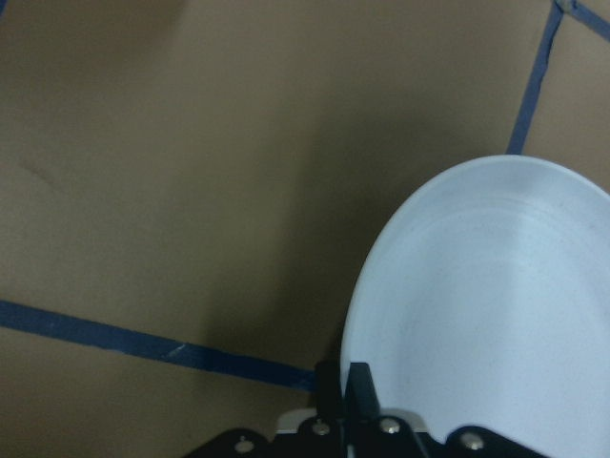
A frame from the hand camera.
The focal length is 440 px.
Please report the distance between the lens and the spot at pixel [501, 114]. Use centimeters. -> 22.9 cm
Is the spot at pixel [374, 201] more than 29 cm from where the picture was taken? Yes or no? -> No
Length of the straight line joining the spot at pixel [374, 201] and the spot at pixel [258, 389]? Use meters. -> 0.101 m
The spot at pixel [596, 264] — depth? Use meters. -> 0.211 m
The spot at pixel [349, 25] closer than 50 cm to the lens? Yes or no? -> Yes
